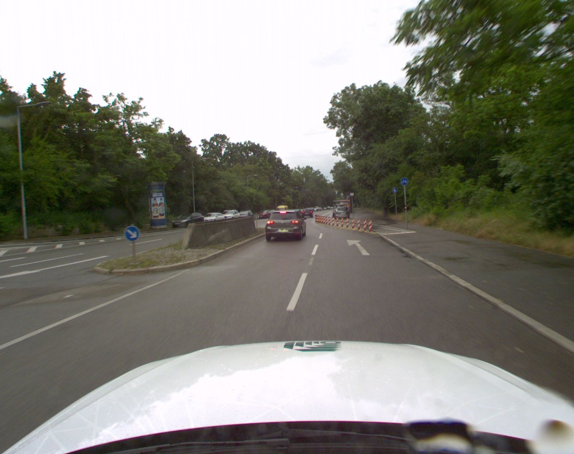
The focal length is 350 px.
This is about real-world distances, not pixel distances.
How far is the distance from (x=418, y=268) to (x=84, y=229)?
87.1 feet

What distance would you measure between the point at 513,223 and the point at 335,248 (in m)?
6.72

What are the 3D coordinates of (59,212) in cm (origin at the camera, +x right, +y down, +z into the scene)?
(-1707, -114, 2750)

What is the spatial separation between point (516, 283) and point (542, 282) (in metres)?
0.47

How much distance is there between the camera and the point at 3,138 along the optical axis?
23.3 meters

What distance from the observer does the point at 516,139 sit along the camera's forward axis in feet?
35.0

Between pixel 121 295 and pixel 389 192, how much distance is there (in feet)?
88.5

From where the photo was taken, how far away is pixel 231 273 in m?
8.86

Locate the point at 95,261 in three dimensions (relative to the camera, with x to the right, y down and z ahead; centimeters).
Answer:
(-620, 108, 1191)

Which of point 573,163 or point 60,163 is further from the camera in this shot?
point 60,163

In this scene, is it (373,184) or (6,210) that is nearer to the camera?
(6,210)

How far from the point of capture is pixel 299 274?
8321 millimetres

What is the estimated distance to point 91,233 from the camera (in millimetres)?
28396

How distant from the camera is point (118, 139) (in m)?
29.3

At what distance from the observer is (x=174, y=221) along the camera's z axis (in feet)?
119

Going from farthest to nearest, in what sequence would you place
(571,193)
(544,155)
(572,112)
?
(544,155), (571,193), (572,112)

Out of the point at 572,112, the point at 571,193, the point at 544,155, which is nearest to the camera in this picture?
the point at 572,112

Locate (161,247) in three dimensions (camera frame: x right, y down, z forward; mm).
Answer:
(-4819, 766, 13921)

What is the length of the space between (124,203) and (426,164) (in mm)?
26860

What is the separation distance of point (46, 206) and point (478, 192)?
2643 cm

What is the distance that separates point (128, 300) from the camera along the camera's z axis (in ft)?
21.1

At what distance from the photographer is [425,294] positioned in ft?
20.2

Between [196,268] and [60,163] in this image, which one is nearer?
[196,268]
